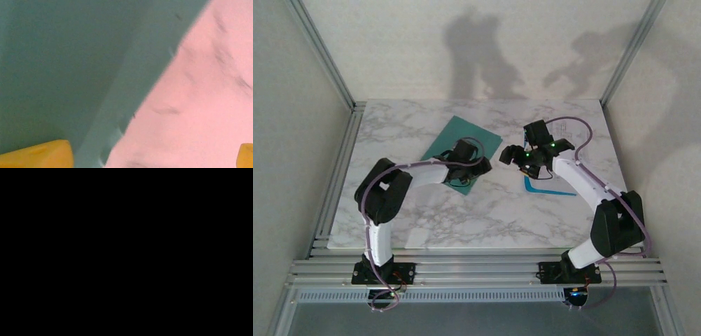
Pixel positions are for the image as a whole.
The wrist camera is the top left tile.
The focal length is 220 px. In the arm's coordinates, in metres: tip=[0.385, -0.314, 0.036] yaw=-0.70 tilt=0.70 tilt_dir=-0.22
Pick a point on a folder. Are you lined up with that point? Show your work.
Folder: at (48, 36)
Spot straight below the gripper: (131, 136)
Error right in the picture ≈ -0.035 m
Error up in the picture ≈ 0.050 m
Picture right, in the arm's axes = (cos(yaw), sin(yaw)) = (cos(-0.70), sin(-0.70)) = (0.765, -0.644)
Picture up, in the arm's axes = (-sin(yaw), cos(yaw)) = (0.644, 0.765)
Move = error right × picture right + error up × picture up = -0.035 × (0.765, -0.644) + 0.050 × (0.644, 0.765) = (0.005, 0.061) m
New position = tip + move = (0.385, -0.314) + (0.005, 0.061) = (0.390, -0.253) m
Distance to move = √(0.005² + 0.061²) = 0.061 m
Lined up (within 0.02 m)? 0.061 ≥ 0.02, so no
